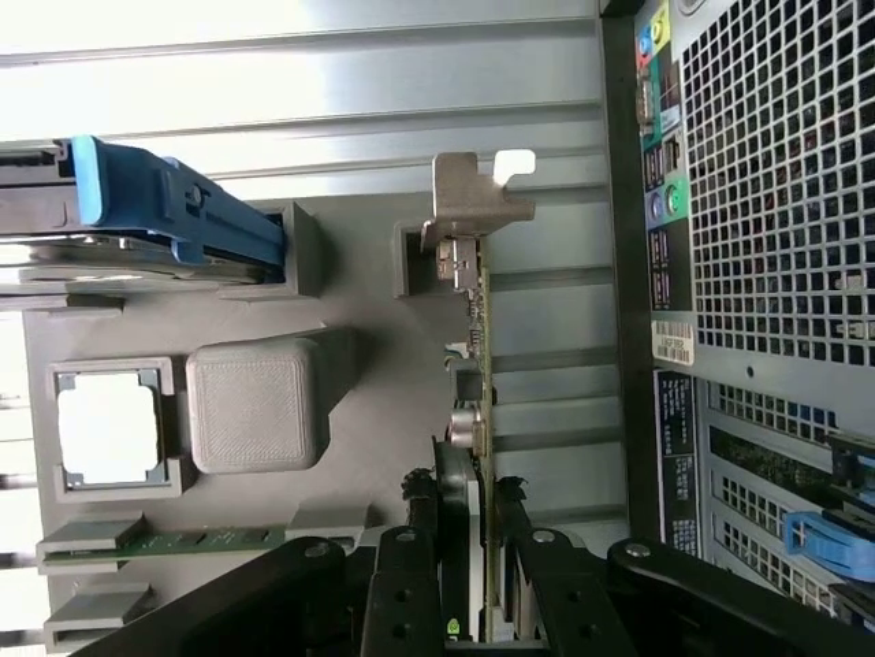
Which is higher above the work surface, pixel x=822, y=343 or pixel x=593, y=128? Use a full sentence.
The one that's higher is pixel x=822, y=343.
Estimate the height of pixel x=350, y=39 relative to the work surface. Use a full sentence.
Measured up from the work surface, pixel x=350, y=39 is at 0mm.
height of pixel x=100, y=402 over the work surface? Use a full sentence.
Pixel x=100, y=402 is 17mm above the work surface.
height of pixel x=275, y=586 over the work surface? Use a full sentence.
Pixel x=275, y=586 is 173mm above the work surface.
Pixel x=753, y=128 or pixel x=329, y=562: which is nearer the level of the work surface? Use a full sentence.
The one that's lower is pixel x=753, y=128.
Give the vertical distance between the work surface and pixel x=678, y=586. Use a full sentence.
Pixel x=678, y=586 is 174mm above the work surface.
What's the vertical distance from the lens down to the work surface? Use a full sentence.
The camera is 261mm above the work surface.
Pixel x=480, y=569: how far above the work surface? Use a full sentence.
Relative to the work surface, the height of pixel x=480, y=569 is 130mm.
